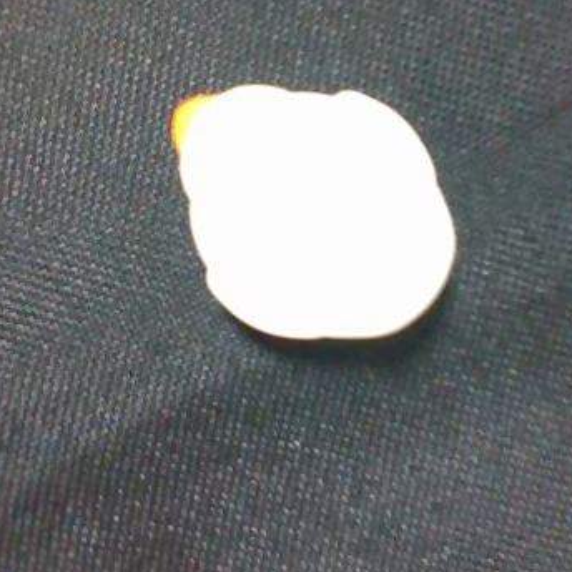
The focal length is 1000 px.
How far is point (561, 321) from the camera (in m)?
0.196
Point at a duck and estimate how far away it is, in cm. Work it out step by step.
Pixel: (323, 221)
Endpoints: (294, 90), (344, 339)
Size in pixels = √((344 − 294)² + (339 − 90)²) = 254 px
Actual size ≈ 4.5 cm
Depth = focal length × actual size / size in pixels = 1000 × 4.5 / 254 = 17.7 cm
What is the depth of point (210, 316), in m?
0.196
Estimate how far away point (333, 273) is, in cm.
17.6
